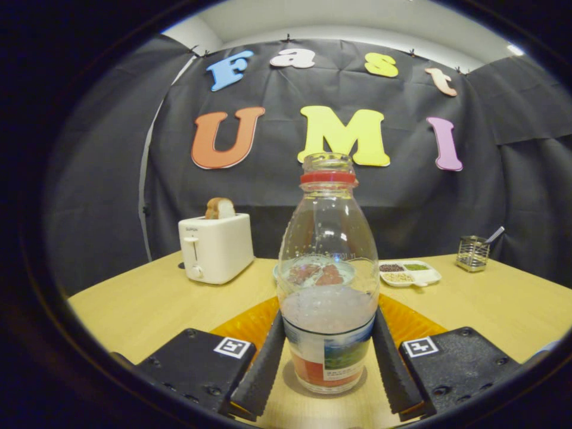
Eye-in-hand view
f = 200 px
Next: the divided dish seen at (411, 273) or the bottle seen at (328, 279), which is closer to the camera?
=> Should be the bottle.
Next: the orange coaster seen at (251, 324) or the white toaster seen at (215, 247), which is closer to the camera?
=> Should be the orange coaster.
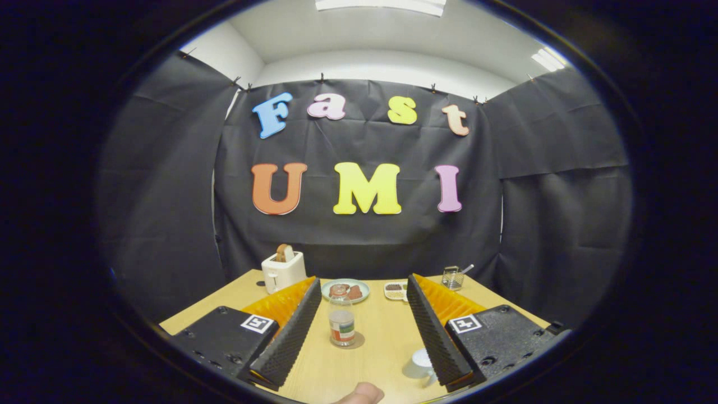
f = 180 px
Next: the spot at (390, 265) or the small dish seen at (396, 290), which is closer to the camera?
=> Should be the small dish seen at (396, 290).
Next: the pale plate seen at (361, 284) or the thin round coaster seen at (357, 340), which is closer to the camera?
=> Should be the thin round coaster.
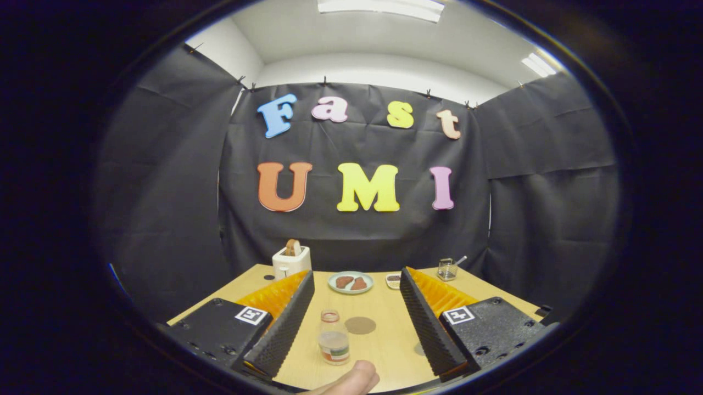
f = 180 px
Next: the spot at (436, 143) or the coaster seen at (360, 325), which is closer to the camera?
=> Should be the coaster seen at (360, 325).
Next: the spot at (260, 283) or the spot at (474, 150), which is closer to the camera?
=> Should be the spot at (260, 283).
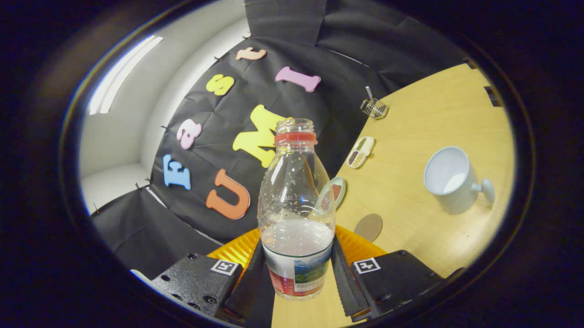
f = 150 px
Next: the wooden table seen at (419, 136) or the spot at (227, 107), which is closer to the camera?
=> Should be the wooden table seen at (419, 136).
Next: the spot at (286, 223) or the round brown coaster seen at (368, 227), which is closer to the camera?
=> Should be the spot at (286, 223).
